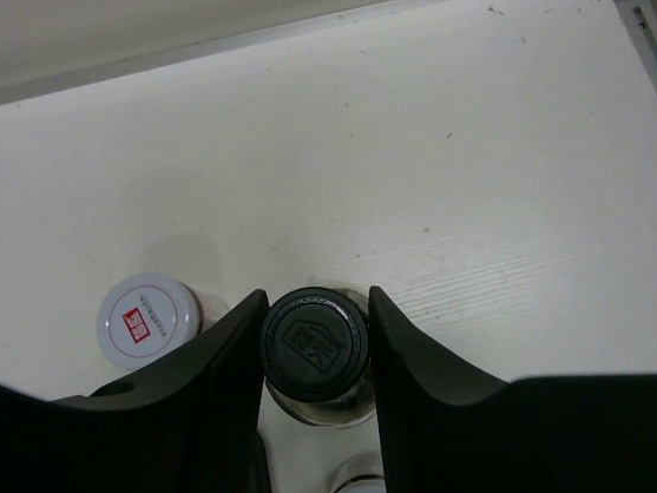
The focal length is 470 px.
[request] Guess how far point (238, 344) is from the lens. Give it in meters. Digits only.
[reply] 0.102
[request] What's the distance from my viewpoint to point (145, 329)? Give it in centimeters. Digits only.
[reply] 28.9
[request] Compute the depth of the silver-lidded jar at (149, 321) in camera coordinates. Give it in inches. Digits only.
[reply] 11.4
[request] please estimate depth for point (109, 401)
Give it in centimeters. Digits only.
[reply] 6.5
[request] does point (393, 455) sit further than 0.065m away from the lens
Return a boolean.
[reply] True
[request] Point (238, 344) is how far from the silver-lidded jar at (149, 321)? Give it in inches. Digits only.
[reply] 8.3
